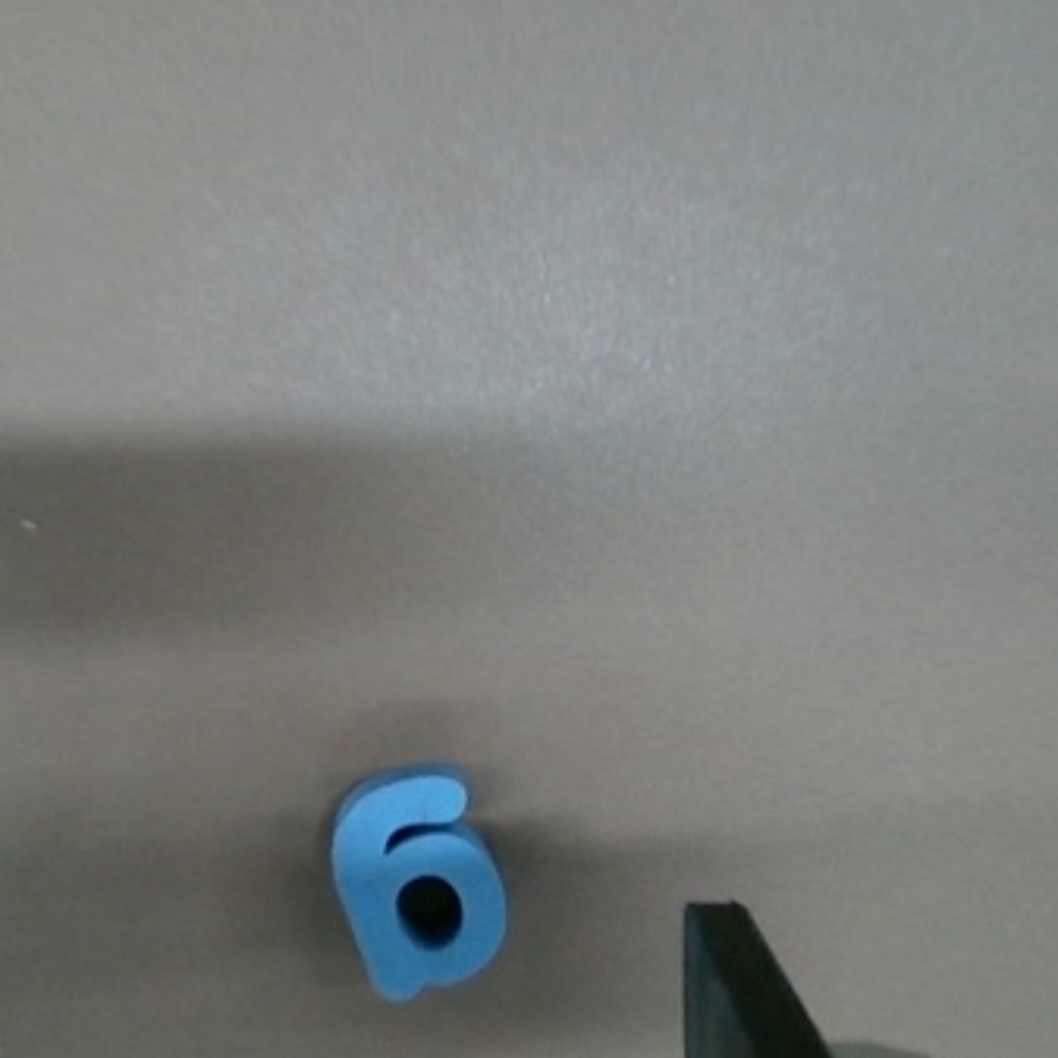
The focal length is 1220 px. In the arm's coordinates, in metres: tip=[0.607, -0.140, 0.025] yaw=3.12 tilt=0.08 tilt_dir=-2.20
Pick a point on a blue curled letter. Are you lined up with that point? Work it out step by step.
Blue curled letter: pixel (419, 883)
Going straight down, the gripper lands at: (330, 866)
Offset right in the image ≈ 0.014 m
Offset up in the image ≈ -0.005 m
Image right, in the arm's axes = (cos(yaw), sin(yaw)) = (cos(3.12), sin(3.12)) = (-1.000, 0.022)
Image up, in the arm's axes = (-sin(yaw), cos(yaw)) = (-0.022, -1.000)
Move = offset right × image right + offset up × image up = 0.014 × (-1.000, 0.022) + (-0.005) × (-0.022, -1.000) = (-0.014, 0.005) m
New position = tip + move = (0.607, -0.140) + (-0.014, 0.005) = (0.593, -0.135) m
Distance to move = √((-0.014)² + 0.005²) = 0.015 m
Lined up (within 0.02 m)? 0.015 < 0.02, so yes
